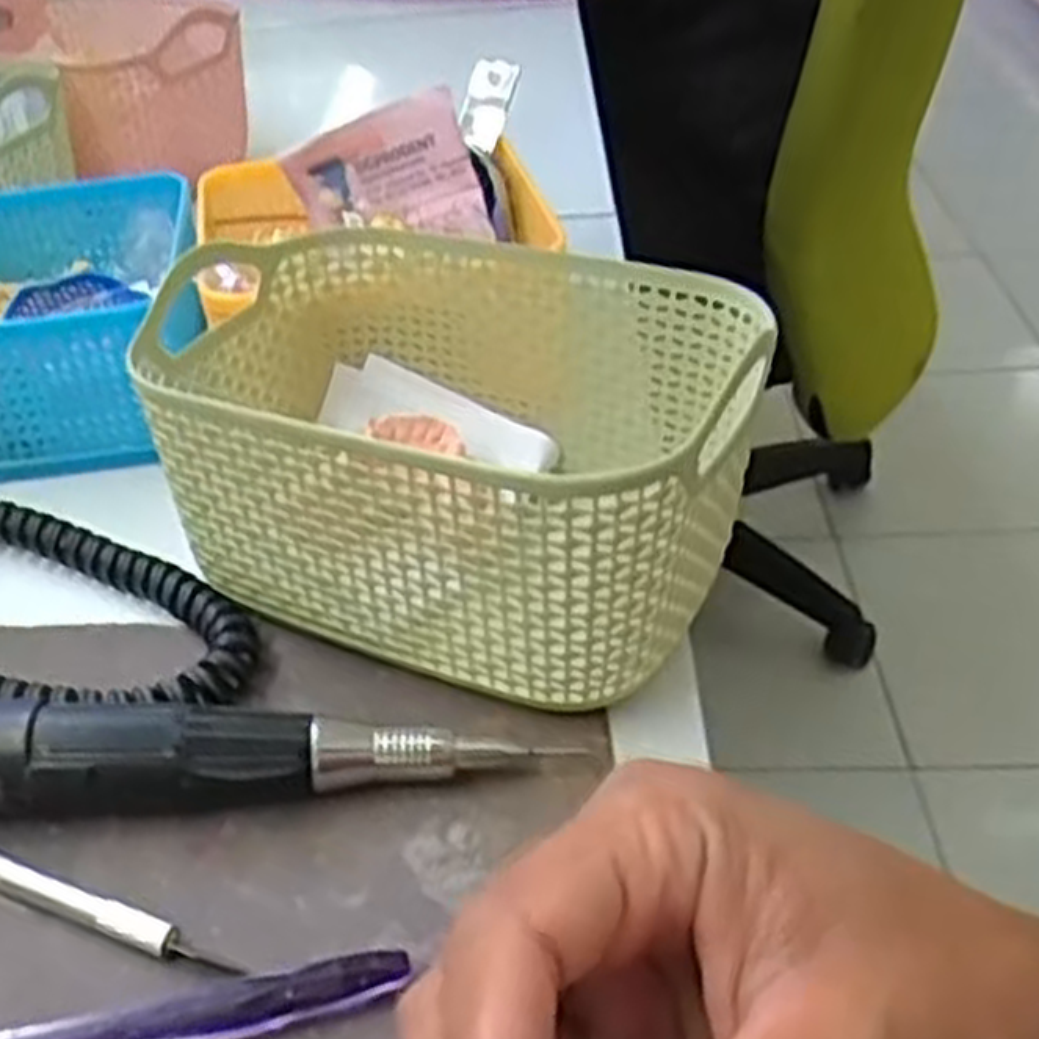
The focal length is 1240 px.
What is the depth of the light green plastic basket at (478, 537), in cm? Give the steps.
Opposite edges: (126, 371), (769, 371)
Actual size ≈ 19.1 cm
Size in the image = 769 - 126 = 643 px
Depth = focal length · actual size / size in the image = 1240 · 19.1 / 643 = 36.8 cm
